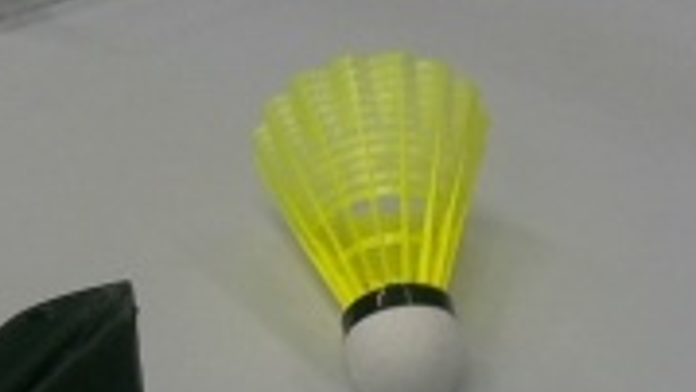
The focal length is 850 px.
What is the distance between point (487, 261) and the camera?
0.783 feet

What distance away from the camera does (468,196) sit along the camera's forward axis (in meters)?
0.21

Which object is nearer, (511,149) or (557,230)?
(557,230)

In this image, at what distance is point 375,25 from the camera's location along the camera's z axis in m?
0.37

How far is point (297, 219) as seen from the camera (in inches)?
8.47

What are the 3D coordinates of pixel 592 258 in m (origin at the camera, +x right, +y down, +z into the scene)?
(0.071, 0.018, 0.240)

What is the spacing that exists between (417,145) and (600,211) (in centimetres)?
8.2

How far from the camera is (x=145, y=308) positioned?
225 millimetres

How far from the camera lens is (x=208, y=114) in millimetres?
307

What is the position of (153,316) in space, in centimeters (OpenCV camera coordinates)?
(-5.0, 3.2, 22.2)

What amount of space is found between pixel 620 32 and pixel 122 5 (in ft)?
0.70

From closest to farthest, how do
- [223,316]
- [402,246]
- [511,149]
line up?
[402,246]
[223,316]
[511,149]

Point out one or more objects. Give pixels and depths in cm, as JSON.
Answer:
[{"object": "shuttlecock", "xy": [379, 215], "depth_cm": 19.9}]

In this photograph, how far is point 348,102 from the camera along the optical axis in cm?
21.1

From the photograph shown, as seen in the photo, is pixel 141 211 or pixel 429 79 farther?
pixel 141 211

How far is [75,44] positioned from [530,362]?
23.4 centimetres

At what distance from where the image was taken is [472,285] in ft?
0.76

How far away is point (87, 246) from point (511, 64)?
18.0 centimetres
